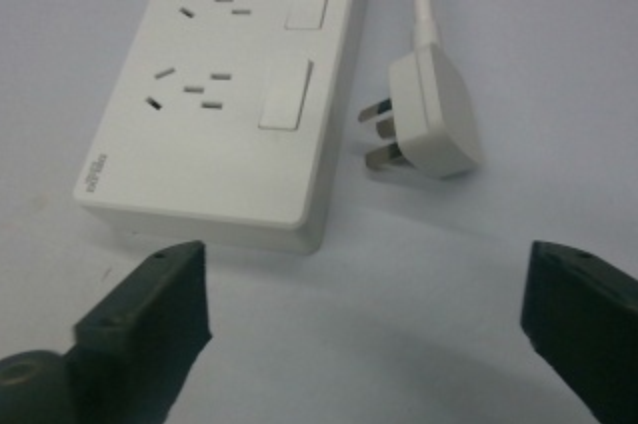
Q: If the power strip were knocked straight sideways toward the farther of the photo's left and right edges, which edge would it head for, right or left?
A: Right
Q: A person stands in front of the camera, facing it. Which of their hands, left or right, is nearer to the white plug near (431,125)?
A: Left
Q: If the power strip started tipping sideways toward the white plug, which side of the power strip, left or right as the camera sees it, would need a brace?
A: Right
